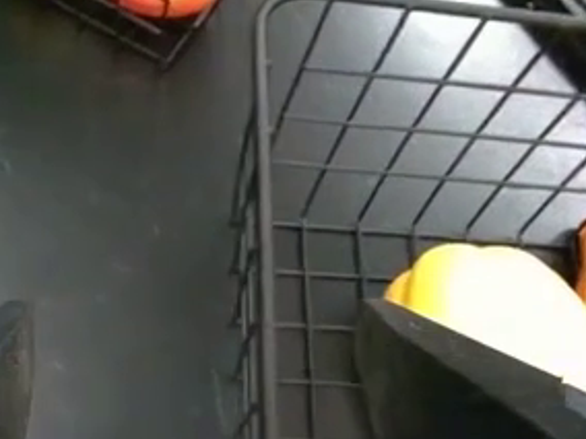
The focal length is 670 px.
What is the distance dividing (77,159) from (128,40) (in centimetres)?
7.8

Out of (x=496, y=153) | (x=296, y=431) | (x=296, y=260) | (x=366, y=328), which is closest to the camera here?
(x=366, y=328)

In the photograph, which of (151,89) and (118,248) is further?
(151,89)

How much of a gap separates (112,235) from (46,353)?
0.207ft

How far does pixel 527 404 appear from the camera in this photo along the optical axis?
0.253 feet

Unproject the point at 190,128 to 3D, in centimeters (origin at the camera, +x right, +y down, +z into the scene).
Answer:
(-5.3, -4.7, 34.6)

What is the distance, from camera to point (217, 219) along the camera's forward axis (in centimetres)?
33.0

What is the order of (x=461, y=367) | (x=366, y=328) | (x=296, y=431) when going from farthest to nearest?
(x=296, y=431) → (x=366, y=328) → (x=461, y=367)

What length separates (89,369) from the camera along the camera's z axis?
11.06 inches

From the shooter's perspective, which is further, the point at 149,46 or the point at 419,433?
the point at 149,46

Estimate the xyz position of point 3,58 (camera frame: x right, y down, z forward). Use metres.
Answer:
(-0.150, -0.084, 0.330)

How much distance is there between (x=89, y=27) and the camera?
35.3 centimetres

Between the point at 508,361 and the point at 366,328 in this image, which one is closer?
the point at 508,361

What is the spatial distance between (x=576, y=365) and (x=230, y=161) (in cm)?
17.3

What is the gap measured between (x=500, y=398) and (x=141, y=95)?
29.7 centimetres

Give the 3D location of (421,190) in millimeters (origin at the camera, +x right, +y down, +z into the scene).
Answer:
(64, -15, 371)

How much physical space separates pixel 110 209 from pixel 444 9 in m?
0.17

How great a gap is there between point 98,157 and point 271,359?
185 mm

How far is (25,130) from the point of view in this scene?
12.47 inches

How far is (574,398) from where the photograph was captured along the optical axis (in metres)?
0.08

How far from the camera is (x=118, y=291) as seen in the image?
0.30m

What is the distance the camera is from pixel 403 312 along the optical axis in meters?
0.10

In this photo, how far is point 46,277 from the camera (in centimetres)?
29.1
